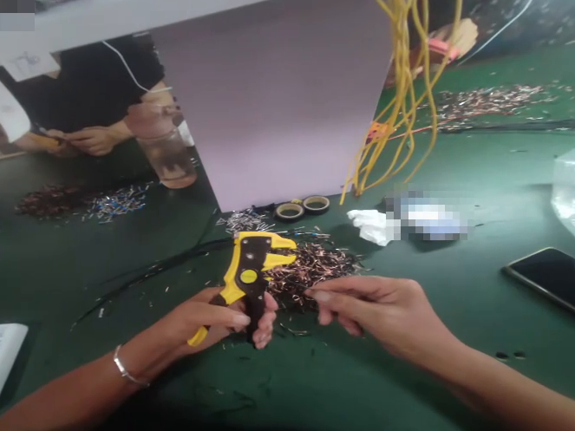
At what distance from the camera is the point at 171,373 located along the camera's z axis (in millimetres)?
276

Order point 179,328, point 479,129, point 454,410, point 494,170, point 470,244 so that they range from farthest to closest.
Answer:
point 479,129 → point 494,170 → point 470,244 → point 454,410 → point 179,328

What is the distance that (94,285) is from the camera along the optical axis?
38.6 centimetres

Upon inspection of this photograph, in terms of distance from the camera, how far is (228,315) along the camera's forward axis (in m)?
0.240

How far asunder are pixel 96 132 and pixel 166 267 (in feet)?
1.680

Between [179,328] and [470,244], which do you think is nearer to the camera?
[179,328]

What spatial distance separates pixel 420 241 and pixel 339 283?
239mm

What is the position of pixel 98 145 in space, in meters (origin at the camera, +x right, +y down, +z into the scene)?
(-0.461, -0.228, 0.643)

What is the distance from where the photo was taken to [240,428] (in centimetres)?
24.2

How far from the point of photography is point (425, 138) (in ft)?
2.182

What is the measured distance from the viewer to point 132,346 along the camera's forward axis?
23.8 centimetres

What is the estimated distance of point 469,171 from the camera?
0.587 metres

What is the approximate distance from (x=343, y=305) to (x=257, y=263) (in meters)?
0.095

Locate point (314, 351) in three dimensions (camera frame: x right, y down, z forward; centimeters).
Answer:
(3.4, 21.8, 31.5)

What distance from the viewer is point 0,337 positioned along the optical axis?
28.6cm

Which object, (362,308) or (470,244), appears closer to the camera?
(362,308)

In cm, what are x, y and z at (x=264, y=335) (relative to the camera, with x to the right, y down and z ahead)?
(-2.2, 16.7, 26.6)

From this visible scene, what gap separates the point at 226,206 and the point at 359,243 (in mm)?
236

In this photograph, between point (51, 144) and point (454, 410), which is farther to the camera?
point (51, 144)

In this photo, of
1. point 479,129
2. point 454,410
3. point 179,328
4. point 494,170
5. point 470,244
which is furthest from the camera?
point 479,129

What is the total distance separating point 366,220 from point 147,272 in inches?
14.36

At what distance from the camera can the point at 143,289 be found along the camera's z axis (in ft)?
1.234

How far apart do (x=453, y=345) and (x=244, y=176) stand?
0.365 meters
